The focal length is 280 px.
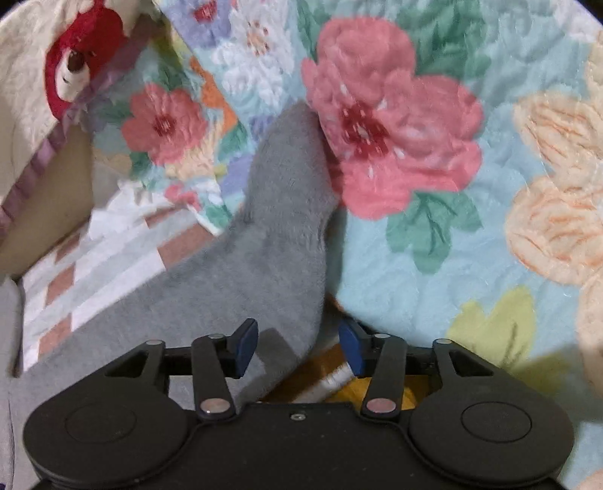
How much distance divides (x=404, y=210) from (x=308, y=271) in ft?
0.227

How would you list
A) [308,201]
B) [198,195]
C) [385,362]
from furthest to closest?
[198,195]
[308,201]
[385,362]

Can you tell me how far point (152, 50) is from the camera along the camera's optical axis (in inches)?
13.72

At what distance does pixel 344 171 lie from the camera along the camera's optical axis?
0.655ft

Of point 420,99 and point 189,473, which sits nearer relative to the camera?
point 189,473

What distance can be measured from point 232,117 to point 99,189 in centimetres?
30.8

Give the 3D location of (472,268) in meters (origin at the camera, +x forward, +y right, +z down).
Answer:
(0.117, 0.084, 0.004)

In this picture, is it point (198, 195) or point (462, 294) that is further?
point (198, 195)

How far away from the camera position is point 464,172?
129mm

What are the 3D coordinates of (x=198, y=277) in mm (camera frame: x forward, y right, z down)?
(223, -83, 14)

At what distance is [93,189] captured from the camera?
0.443m

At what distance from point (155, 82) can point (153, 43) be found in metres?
0.086

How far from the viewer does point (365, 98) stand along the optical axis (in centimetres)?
15.4

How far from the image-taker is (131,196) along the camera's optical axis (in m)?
0.419

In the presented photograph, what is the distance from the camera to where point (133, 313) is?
0.701 ft

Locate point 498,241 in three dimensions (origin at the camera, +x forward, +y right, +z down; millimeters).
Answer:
(113, 99, -10)

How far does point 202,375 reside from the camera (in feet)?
0.223

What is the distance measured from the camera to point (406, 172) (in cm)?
15.9

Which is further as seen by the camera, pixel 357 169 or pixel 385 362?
pixel 357 169

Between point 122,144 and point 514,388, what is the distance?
59.4cm

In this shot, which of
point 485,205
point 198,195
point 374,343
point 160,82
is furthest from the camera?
point 160,82

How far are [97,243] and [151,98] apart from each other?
0.274 m

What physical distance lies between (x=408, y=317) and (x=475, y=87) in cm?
12.5
